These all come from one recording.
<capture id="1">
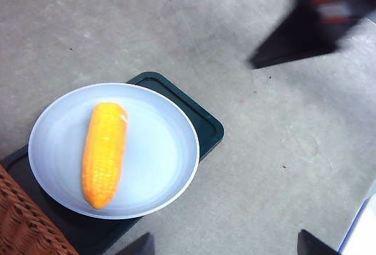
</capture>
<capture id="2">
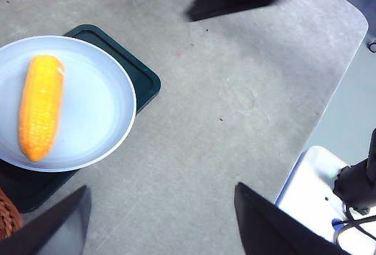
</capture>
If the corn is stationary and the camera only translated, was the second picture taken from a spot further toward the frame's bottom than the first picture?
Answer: Yes.
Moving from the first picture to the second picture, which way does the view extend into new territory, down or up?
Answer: Down.
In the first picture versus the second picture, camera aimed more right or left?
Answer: Left.
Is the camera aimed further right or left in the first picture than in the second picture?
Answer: Left.
